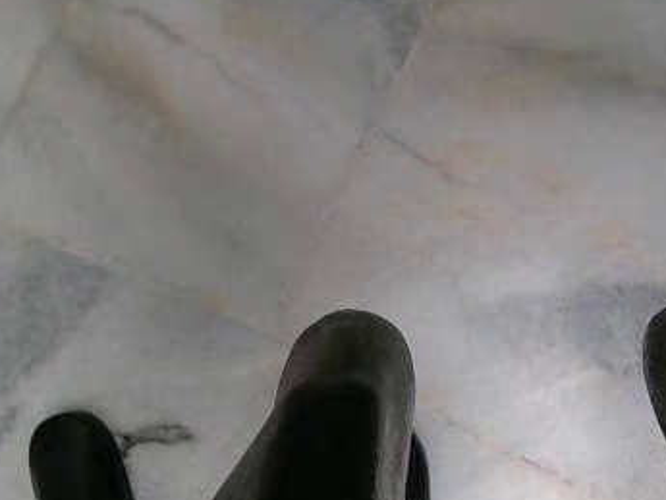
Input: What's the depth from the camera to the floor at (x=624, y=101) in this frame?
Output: Approximately 64.5 cm
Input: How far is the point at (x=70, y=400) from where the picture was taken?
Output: Approximately 66.7 cm
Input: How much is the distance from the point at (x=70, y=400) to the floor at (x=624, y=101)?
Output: Approximately 52.8 cm
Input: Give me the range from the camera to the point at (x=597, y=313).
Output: Approximately 62.3 cm
